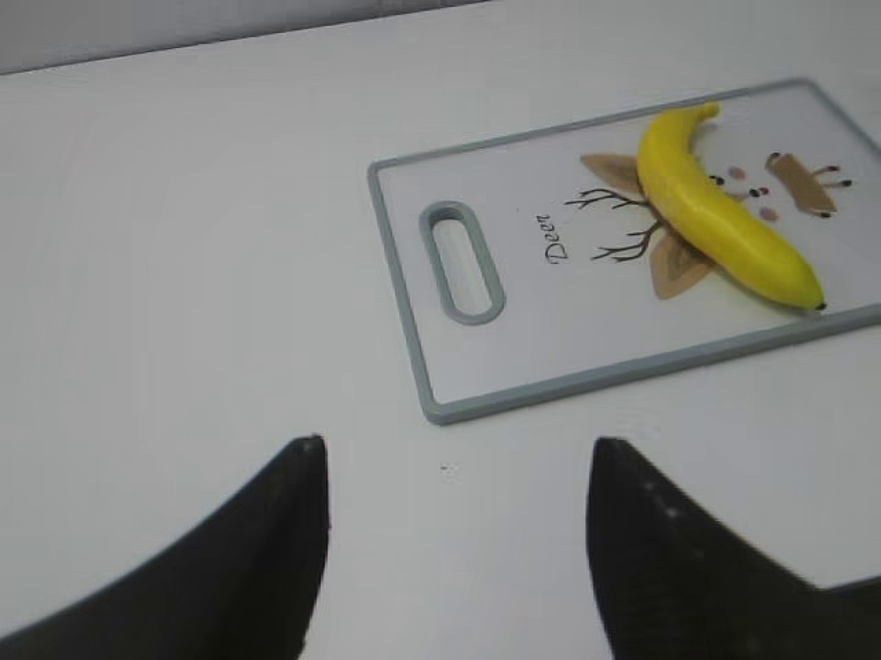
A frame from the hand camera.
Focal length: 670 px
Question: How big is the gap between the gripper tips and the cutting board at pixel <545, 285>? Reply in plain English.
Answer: Distance from the claw tips to the cutting board at pixel <545, 285> is estimated at 32.5 centimetres.

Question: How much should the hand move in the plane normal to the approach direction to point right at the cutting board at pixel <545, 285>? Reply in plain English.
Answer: Aligning the claw with the cutting board at pixel <545, 285> in the gripper's own frame takes 6.1 centimetres right and 6.6 centimetres down.

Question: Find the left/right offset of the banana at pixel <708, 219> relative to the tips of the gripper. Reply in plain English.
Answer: With respect to the gripper tips, the lateral displacement of the banana at pixel <708, 219> is 15.7 centimetres right.

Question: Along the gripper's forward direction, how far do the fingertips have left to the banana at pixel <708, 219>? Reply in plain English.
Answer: The forward distance from the fingertips along the tool axis to the banana at pixel <708, 219> is 30.6 centimetres.

